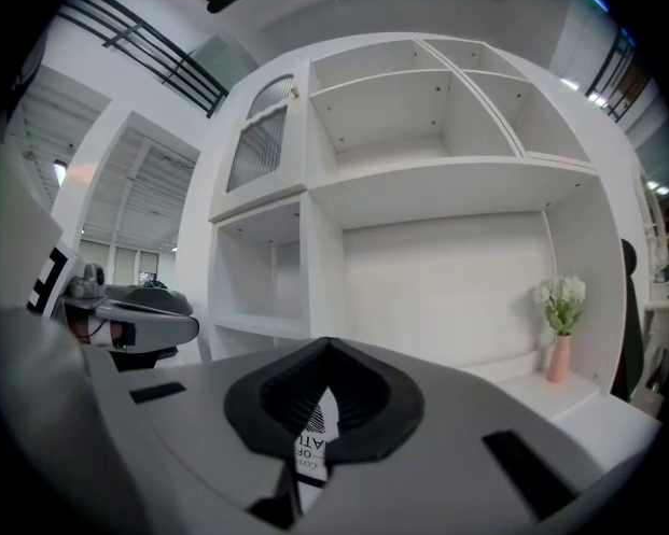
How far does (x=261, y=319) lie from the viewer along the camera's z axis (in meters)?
0.362

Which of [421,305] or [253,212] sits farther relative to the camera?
[421,305]

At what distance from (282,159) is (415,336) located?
54.7 centimetres

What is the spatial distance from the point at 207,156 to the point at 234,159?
1228 mm

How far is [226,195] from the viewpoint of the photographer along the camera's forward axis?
13.40 inches

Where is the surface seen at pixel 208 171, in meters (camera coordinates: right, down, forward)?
(-0.969, -0.731, 0.941)

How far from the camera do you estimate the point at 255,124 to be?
36.1cm

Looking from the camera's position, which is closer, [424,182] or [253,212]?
[424,182]

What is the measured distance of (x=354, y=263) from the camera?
0.494 meters

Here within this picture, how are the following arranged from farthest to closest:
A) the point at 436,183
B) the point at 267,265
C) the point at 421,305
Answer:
the point at 267,265 > the point at 421,305 > the point at 436,183

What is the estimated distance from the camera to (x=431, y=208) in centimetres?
35.5

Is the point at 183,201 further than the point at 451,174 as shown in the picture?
Yes

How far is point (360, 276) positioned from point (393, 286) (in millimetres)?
103

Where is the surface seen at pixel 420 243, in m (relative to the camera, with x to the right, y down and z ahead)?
(0.248, -0.067, 0.435)

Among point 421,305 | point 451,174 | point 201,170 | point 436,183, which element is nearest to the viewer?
point 451,174

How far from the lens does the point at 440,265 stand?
1.353 feet

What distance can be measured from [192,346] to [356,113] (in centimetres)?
138.0

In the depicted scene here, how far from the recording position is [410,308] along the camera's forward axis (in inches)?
16.89

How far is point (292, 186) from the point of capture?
27.0cm

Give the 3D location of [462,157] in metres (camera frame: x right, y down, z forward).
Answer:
(0.206, -0.173, 0.189)

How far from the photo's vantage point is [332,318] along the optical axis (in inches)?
13.60

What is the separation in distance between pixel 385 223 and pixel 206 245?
958 millimetres

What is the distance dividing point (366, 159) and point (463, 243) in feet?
1.371
